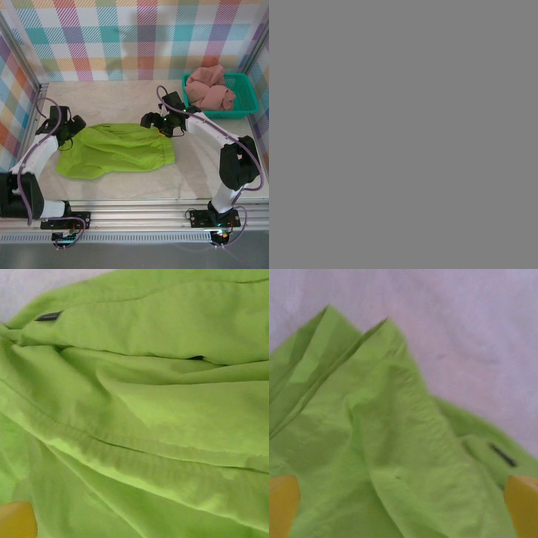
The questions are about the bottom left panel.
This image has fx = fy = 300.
the shorts located at x=190, y=411 left-right offset relative to the gripper: 1.3cm to the right
jaw tips to the shorts located at x=190, y=411 forward along the approach axis: 8.5cm
